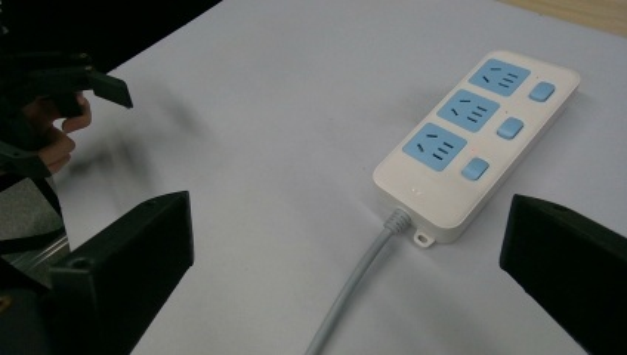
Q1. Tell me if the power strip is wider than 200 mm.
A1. no

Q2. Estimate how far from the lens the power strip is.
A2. 222 mm

